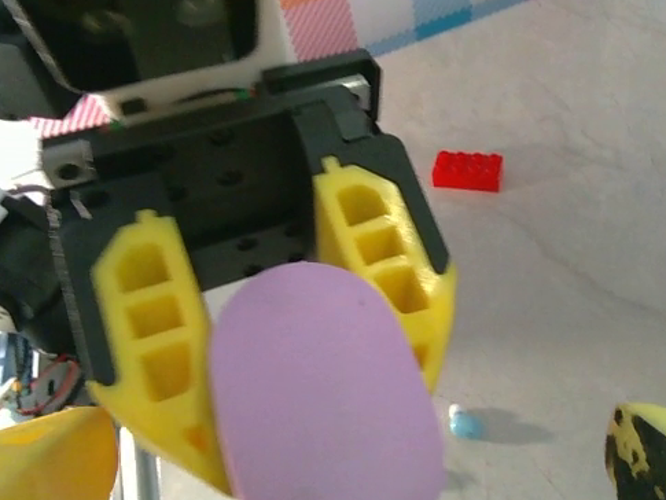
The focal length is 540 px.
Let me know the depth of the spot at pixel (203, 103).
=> Its depth is about 0.149 meters.
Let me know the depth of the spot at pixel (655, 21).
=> Its depth is about 0.617 meters.
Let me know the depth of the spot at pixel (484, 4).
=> Its depth is about 0.759 meters.
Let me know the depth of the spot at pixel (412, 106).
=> Its depth is about 0.617 meters.
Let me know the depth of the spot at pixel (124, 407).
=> Its depth is about 0.112 meters.
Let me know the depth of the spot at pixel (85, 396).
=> Its depth is about 0.456 meters.
